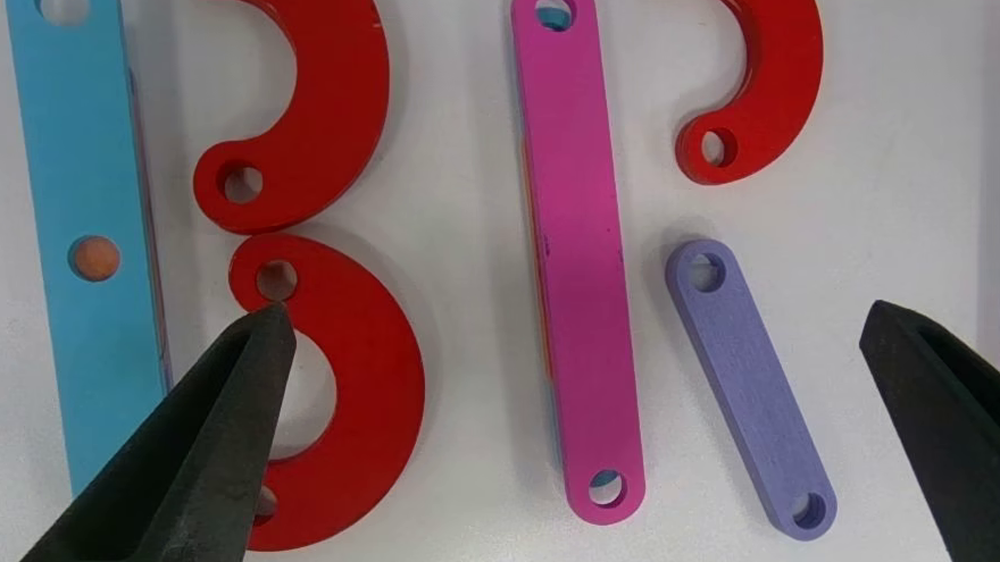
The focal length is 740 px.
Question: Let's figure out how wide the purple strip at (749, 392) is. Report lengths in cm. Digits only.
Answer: 1.9

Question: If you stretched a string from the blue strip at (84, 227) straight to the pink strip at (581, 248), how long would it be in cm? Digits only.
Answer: 10.7

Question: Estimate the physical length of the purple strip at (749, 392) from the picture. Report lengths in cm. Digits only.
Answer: 8.8

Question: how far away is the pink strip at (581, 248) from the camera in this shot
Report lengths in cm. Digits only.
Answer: 17.7

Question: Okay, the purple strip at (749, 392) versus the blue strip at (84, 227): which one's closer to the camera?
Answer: blue strip

